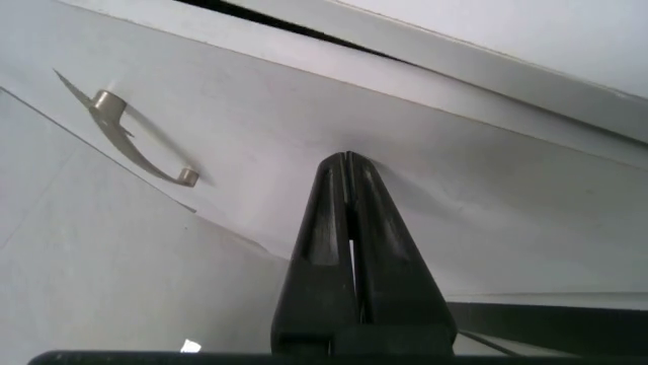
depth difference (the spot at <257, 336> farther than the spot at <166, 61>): 73.4 cm.
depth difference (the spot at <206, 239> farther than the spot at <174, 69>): 79.3 cm.
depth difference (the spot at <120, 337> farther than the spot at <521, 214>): 75.8 cm.
